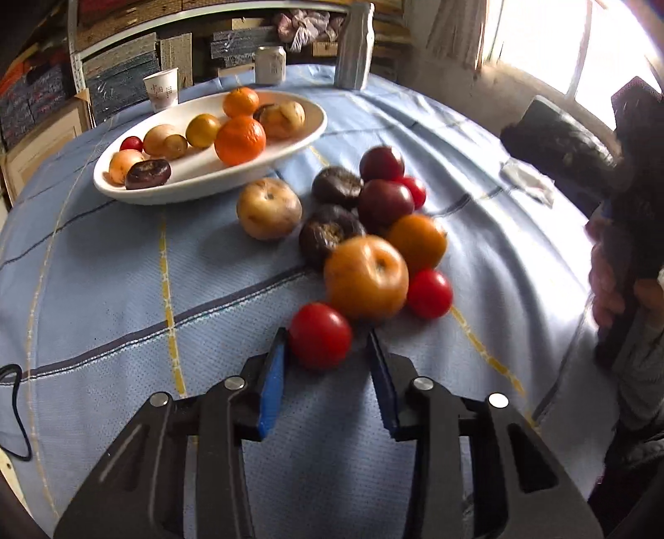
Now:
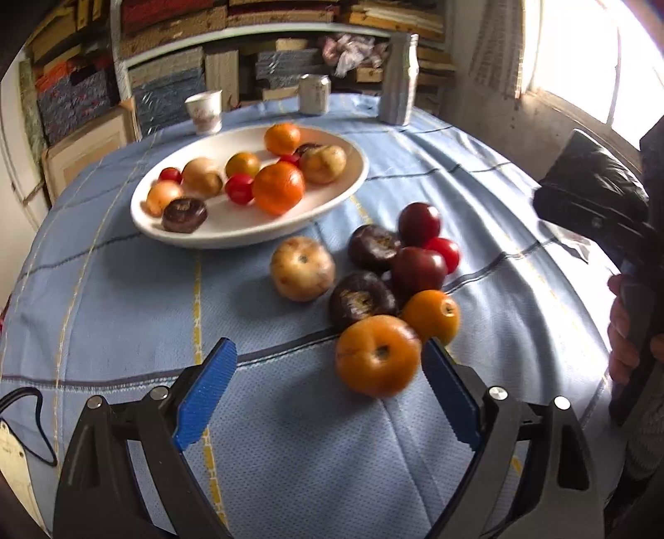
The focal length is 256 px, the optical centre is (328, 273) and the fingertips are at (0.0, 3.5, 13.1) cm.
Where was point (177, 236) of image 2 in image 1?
[143, 190]
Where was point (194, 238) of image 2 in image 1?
[160, 188]
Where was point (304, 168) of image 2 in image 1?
[264, 124]
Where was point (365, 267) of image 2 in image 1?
[333, 202]
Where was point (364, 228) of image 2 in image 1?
[327, 170]
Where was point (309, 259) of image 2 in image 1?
[276, 196]
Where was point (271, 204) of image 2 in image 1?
[233, 155]
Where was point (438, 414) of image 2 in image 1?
[431, 340]
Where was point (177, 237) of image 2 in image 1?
[143, 191]
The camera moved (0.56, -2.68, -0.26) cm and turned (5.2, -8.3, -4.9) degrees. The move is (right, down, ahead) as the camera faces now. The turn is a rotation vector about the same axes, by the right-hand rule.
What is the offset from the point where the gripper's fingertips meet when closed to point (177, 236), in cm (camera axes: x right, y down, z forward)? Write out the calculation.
Same point in image 1: (143, 190)
Lens distortion: too large to triangulate
Depth: about 15.8 cm
Right of the camera: about -10.7 cm
Down from the camera: about -2.7 cm
Offset = (right, down, depth) - fingertips = (-10.7, -2.7, 15.8) - (0.0, 3.5, 13.1) = (-10.7, -6.2, 2.7) cm
If I closed now, would that point be between the fingertips? no
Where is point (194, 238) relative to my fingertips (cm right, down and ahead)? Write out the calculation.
Same point in image 1: (160, 188)
Lens distortion: too large to triangulate
Depth: about 15.7 cm
Right of the camera: about -9.2 cm
Down from the camera: about -2.4 cm
Offset = (right, down, depth) - fingertips = (-9.2, -2.4, 15.7) - (0.0, 3.5, 13.1) = (-9.2, -5.9, 2.6) cm
If I closed now, would that point be between the fingertips? no
